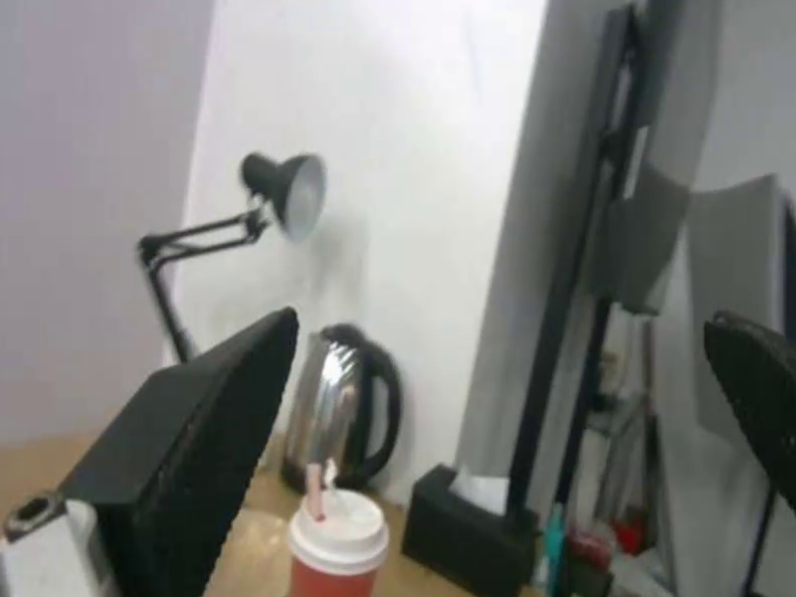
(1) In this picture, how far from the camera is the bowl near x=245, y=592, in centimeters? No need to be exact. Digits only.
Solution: 59
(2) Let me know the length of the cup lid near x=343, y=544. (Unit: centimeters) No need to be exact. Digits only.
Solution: 8
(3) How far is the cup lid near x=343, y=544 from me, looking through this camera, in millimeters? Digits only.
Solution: 407
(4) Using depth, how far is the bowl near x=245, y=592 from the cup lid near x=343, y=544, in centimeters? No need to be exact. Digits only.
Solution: 27
